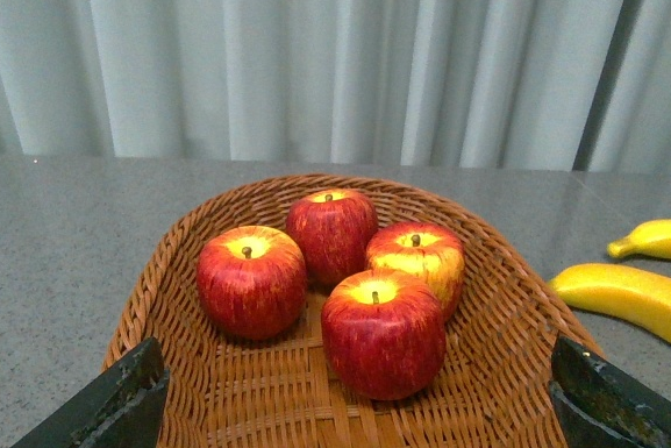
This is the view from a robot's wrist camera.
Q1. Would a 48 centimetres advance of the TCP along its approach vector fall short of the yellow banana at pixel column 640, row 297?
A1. No

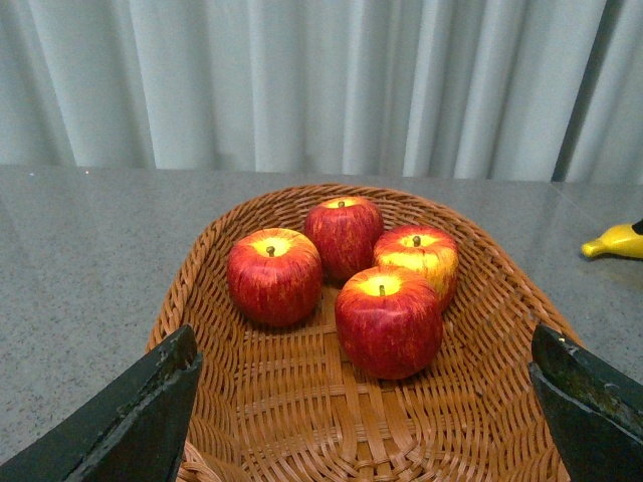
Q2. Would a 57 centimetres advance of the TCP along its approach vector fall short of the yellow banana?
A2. No

